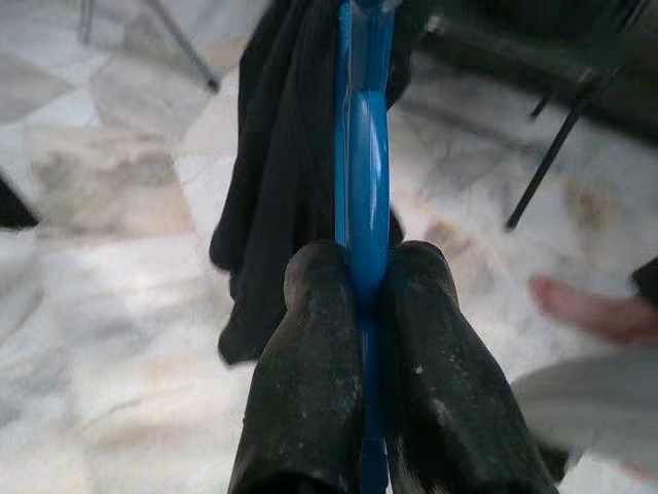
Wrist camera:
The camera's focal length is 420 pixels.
- the surface at (613, 307) z distance from camera: 0.88 meters.
- the surface at (596, 308) depth: 0.89 meters.
- the surface at (495, 291) camera range: 0.89 meters.
- farther target (the surface at (357, 262), the surface at (621, 225)): The surface at (621, 225).
- depth separation the surface at (447, 282) to the surface at (453, 257): 0.83 meters.
